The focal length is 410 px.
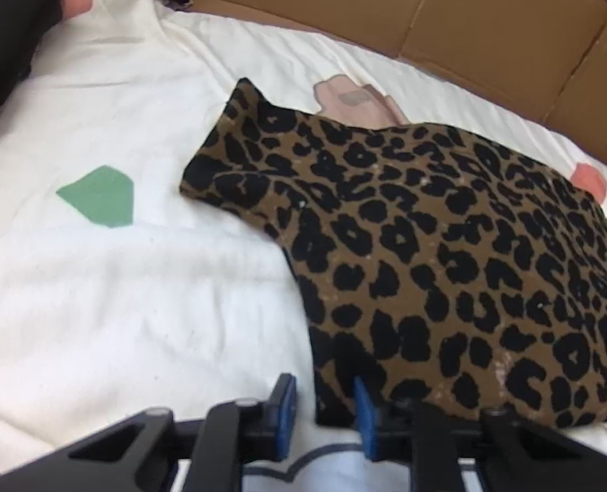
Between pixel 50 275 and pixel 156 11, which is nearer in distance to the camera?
pixel 50 275

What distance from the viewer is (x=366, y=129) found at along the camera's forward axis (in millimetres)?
285

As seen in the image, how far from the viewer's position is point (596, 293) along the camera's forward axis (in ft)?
0.700

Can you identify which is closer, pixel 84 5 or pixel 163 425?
pixel 163 425

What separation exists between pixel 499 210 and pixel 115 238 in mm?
212

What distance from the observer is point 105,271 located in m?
0.176

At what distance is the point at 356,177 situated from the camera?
9.42 inches

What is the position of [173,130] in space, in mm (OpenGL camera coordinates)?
(-85, 76, -251)

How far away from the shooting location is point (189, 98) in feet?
0.906

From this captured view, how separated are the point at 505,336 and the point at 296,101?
229 mm

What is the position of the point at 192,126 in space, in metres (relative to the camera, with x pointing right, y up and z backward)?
(-0.074, 0.081, -0.258)

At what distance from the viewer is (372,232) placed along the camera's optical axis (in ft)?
0.655

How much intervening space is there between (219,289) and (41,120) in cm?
18.4

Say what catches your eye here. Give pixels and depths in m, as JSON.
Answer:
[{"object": "cream bedsheet", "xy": [69, 296], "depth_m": 0.163}, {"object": "bed", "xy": [108, 296], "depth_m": 0.168}]

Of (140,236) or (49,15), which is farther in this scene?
(49,15)

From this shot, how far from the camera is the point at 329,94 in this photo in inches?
12.92

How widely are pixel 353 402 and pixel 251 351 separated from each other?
0.158ft

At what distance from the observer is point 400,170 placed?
9.38 inches
